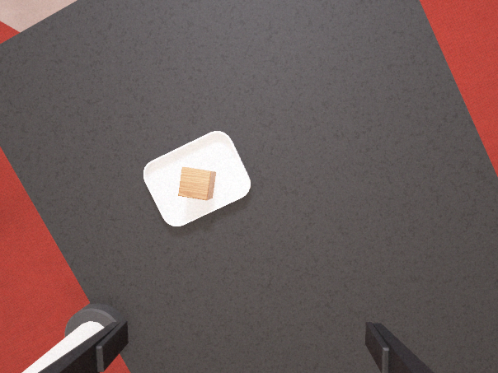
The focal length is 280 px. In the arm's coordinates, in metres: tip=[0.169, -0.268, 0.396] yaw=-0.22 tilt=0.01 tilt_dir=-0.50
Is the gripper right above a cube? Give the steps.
Cube: pixel (197, 184)
Going straight down, the gripper lands at: (262, 211)
Gap right in the image ≈ -0.089 m
Gap up in the image ≈ 0.045 m
Image right, in the arm's axes = (cos(yaw), sin(yaw)) = (cos(-0.22), sin(-0.22)) = (0.976, -0.218)
Image up, in the arm's axes = (-sin(yaw), cos(yaw)) = (0.218, 0.976)
Move = gap right × image right + gap up × image up = -0.089 × (0.976, -0.218) + 0.045 × (0.218, 0.976) = (-0.077, 0.063) m
New position = tip + move = (0.169, -0.268) + (-0.077, 0.063) = (0.092, -0.205) m
Distance to move = √((-0.077)² + 0.063²) = 0.099 m
Lined up (within 0.02 m)? 0.099 ≥ 0.02, so no
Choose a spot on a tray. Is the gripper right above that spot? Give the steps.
Tray: pixel (201, 156)
Going straight down, the gripper lands at: (262, 211)
Gap right in the image ≈ -0.093 m
Gap up in the image ≈ 0.085 m
Image right, in the arm's axes = (cos(yaw), sin(yaw)) = (cos(-0.22), sin(-0.22)) = (0.976, -0.218)
Image up, in the arm's axes = (-sin(yaw), cos(yaw)) = (0.218, 0.976)
Move = gap right × image right + gap up × image up = -0.093 × (0.976, -0.218) + 0.085 × (0.218, 0.976) = (-0.072, 0.103) m
New position = tip + move = (0.169, -0.268) + (-0.072, 0.103) = (0.097, -0.165) m
Distance to move = √((-0.072)² + 0.103²) = 0.126 m
Lined up (within 0.02 m)? 0.126 ≥ 0.02, so no
